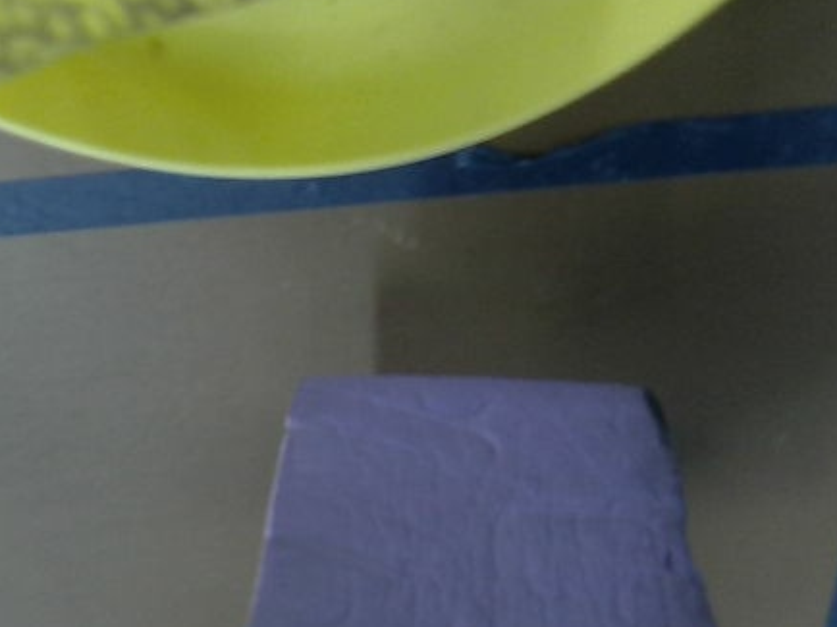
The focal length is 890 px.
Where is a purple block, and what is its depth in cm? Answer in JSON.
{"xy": [490, 589], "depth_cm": 10.6}
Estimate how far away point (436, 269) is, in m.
0.159
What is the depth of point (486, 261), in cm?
15.8
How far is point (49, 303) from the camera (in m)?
0.164
